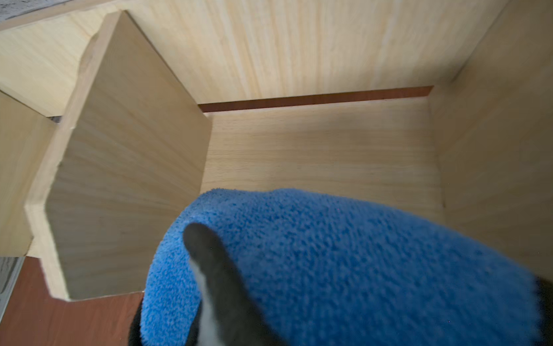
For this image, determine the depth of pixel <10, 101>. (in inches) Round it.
8 in
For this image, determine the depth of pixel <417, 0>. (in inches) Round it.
4 in
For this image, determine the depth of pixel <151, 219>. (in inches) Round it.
5 in
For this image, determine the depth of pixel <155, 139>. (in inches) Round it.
5 in
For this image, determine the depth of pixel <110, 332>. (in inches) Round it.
16 in
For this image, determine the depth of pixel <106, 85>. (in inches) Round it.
4 in
